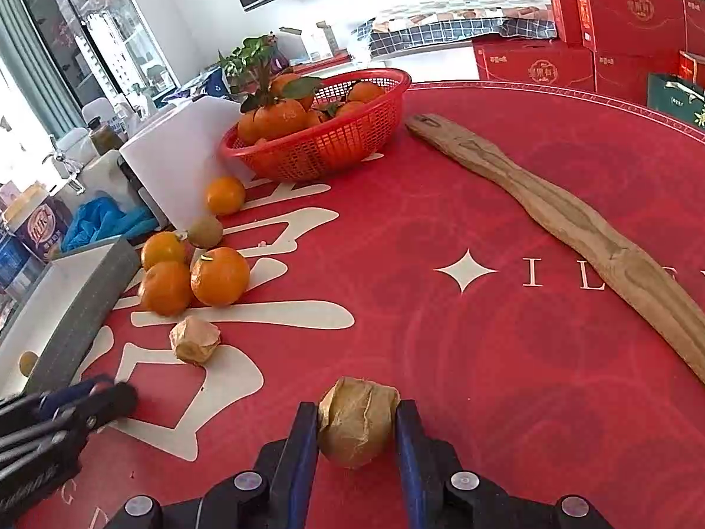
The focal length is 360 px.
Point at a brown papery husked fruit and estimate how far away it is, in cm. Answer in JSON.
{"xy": [356, 428], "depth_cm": 10.5}
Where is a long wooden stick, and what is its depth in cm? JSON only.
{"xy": [618, 263], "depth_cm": 13.0}
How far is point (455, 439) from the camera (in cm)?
12.0
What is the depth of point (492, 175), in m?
0.201
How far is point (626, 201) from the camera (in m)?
0.161
